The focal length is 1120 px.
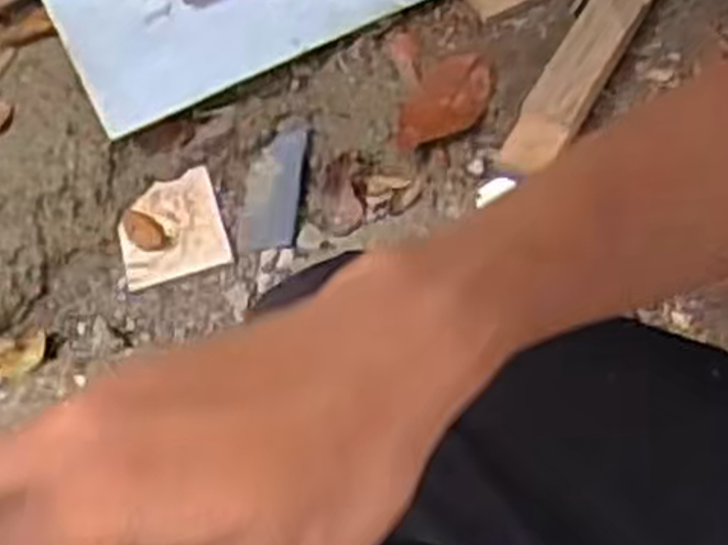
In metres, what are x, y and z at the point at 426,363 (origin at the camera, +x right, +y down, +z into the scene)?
(0.016, 0.023, 0.282)

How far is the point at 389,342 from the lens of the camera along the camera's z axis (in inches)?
11.11

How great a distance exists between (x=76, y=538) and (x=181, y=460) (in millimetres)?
28

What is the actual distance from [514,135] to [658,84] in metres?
0.163

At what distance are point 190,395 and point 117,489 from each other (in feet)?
0.090

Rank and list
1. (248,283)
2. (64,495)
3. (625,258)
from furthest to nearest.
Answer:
(248,283), (625,258), (64,495)

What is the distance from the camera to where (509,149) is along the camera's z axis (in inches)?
40.41

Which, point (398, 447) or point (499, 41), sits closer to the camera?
point (398, 447)

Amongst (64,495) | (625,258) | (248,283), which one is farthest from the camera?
(248,283)

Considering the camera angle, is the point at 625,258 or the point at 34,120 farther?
the point at 34,120

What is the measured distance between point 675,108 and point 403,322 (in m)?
0.152

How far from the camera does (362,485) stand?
10.65 inches

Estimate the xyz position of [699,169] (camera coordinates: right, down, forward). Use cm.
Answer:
(11.1, -3.4, 36.0)

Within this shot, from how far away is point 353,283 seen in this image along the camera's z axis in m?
0.303

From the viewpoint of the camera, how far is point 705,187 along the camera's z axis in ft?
1.173

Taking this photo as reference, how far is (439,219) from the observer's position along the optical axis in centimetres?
103.0

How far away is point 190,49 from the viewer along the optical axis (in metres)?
1.131

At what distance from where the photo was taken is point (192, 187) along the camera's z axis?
111.1 cm

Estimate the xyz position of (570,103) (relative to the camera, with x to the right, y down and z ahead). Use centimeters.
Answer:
(19.6, -16.0, 104.6)

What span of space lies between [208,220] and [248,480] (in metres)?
0.847

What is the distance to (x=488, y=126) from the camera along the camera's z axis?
1085 millimetres

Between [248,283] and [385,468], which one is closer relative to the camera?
[385,468]

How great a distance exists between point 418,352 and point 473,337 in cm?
1.7
